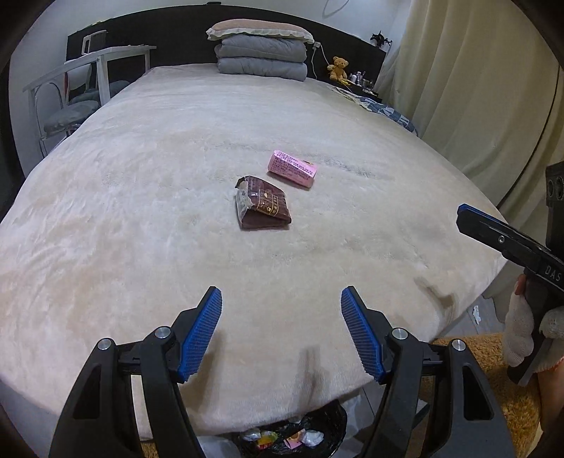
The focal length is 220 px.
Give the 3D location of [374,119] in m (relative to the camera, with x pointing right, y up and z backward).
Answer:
(0.420, 0.536, -0.845)

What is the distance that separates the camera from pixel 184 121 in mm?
356

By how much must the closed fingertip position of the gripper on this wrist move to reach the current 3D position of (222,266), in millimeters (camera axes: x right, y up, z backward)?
(-54, 8, -57)

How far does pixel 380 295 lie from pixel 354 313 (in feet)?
0.453

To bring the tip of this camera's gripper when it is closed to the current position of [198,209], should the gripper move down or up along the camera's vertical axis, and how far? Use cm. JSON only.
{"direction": "up", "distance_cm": 6.3}

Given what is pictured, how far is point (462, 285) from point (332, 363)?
0.266 meters

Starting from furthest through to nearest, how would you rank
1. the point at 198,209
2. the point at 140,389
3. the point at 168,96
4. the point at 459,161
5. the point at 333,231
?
the point at 459,161
the point at 168,96
the point at 333,231
the point at 198,209
the point at 140,389

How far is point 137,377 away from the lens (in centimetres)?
10.7

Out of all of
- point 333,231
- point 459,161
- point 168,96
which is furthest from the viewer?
point 459,161

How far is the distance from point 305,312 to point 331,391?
78mm

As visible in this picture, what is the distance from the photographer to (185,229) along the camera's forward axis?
20.2 cm

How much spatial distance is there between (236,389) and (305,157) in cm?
33.3

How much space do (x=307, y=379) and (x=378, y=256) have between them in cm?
16.4

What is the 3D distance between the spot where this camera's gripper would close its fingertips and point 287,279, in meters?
0.068

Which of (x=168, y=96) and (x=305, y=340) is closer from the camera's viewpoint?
(x=305, y=340)

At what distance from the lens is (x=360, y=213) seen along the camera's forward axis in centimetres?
28.5

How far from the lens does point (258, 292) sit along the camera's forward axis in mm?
182

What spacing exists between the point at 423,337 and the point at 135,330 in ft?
0.956

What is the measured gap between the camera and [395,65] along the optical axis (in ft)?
4.456

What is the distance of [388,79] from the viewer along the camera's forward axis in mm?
1516

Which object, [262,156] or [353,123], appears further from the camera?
[353,123]

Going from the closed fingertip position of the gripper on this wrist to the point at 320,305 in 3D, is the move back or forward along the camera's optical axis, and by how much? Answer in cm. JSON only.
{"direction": "forward", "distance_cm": 5.9}

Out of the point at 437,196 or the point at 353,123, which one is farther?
the point at 353,123

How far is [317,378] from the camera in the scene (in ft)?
0.488

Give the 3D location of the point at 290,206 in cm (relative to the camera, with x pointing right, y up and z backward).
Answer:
(0.9, 3.5, -26.2)

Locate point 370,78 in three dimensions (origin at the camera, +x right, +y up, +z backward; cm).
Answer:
(89.7, 162.1, -168.1)

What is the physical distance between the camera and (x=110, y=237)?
0.168 metres
